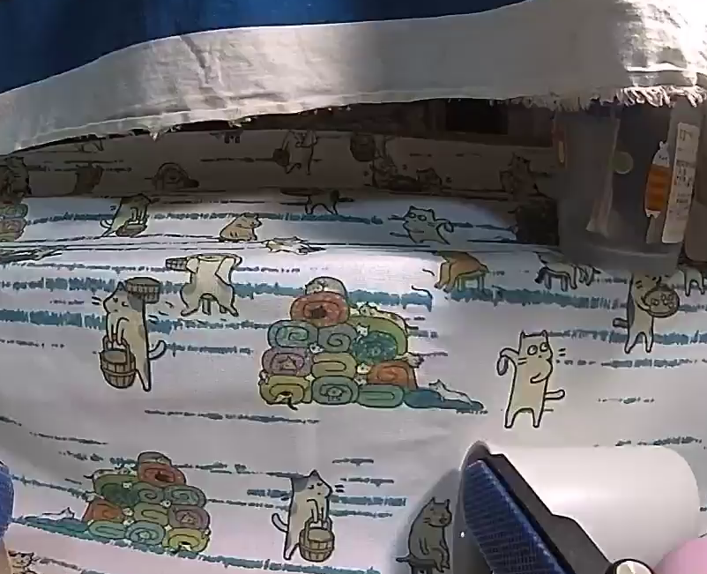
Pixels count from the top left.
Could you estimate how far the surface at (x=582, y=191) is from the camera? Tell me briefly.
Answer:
I'd estimate 25.8 centimeters.
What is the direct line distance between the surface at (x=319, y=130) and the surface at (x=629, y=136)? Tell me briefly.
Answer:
Best guess: 22.8 centimeters.
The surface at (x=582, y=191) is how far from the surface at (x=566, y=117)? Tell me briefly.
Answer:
I get 3.8 centimeters.
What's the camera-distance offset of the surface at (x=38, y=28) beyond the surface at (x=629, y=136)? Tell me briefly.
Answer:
That's about 3.5 centimeters.
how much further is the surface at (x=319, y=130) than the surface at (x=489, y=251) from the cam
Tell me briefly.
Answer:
Something like 11.7 centimeters.
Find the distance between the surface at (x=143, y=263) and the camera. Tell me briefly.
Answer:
It's roughly 24.0 centimeters from the lens.
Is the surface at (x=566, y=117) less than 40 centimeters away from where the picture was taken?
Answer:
Yes
